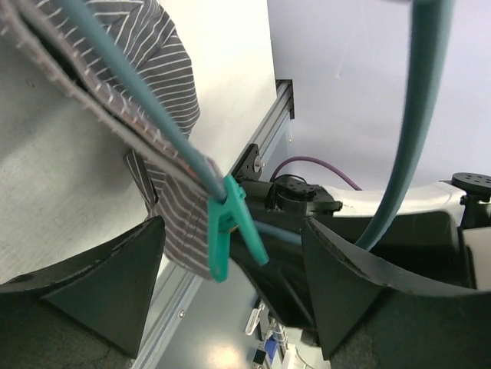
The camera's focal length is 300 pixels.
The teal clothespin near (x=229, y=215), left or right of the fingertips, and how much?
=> Roughly 0.1 inches to the left.
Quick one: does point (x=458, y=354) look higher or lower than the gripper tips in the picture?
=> Point (x=458, y=354) is lower in the picture.
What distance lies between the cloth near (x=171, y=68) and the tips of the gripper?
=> I estimate 5.9 inches.
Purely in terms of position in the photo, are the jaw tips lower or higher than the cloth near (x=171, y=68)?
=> In the photo, the jaw tips appear lower than the cloth near (x=171, y=68).
